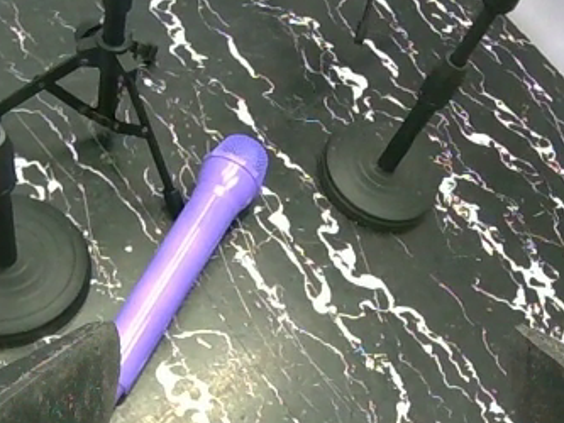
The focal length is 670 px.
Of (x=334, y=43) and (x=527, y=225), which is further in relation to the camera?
(x=334, y=43)

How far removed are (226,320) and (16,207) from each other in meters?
0.164

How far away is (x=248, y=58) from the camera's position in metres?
0.627

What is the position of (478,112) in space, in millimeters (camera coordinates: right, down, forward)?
(202, -101, 679)

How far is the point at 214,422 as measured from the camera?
438 mm

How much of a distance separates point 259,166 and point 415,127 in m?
0.127

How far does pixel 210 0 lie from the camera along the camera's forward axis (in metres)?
0.653

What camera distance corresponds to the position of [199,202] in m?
0.486

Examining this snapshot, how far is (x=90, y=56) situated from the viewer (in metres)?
0.465

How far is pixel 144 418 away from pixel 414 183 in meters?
0.301

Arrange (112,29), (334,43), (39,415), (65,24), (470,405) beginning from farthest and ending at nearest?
(334,43)
(65,24)
(470,405)
(112,29)
(39,415)

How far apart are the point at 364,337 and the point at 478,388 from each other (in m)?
0.100

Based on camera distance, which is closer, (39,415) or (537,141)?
(39,415)

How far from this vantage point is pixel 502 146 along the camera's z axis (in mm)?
662

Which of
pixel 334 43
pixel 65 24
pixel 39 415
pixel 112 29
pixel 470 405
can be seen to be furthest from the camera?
pixel 334 43

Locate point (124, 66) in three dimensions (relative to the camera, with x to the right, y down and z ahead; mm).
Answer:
(-105, -97, 461)

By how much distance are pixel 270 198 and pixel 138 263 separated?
4.84 inches

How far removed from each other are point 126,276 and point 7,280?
7.9cm

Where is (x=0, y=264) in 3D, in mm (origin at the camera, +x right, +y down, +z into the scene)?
(-180, 35, 433)

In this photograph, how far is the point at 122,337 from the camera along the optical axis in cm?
42.5

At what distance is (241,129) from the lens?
57.9 centimetres

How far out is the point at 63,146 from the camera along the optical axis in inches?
20.52

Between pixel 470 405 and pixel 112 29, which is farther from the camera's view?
pixel 470 405
